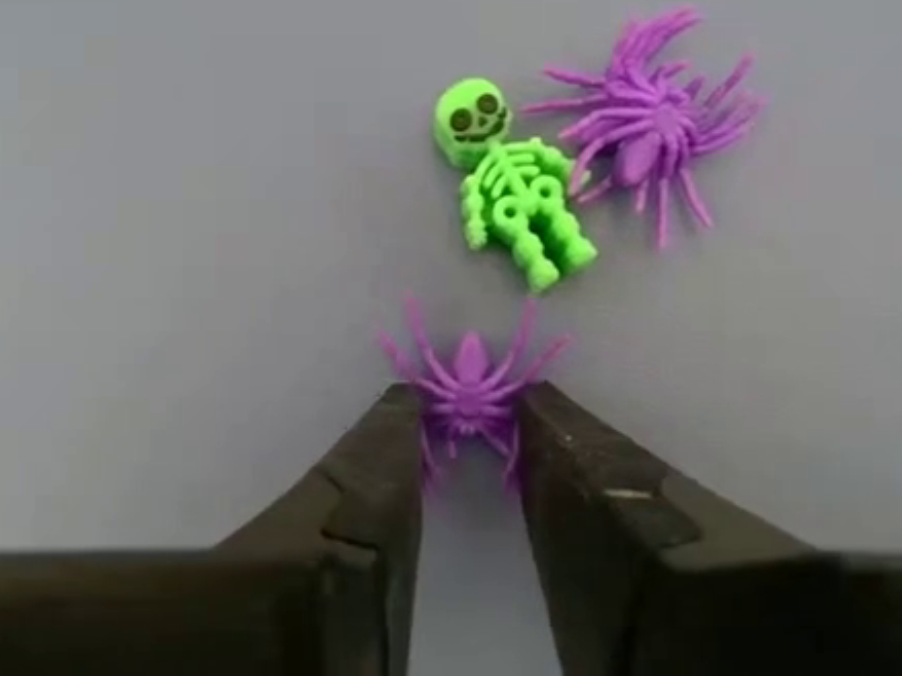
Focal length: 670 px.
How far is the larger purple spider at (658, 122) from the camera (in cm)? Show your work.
Physical span ~ 3.2 cm
Edges: (615, 43), (710, 216)
Span in pixels = sqrt((710 - 615)**2 + (216 - 43)**2) = 197 px
Depth = focal length * physical span / span in pixels = 670 * 3.2 / 197 = 10.9 cm
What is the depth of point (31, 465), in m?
0.116
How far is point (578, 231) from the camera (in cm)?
11.0
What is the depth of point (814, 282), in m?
0.106
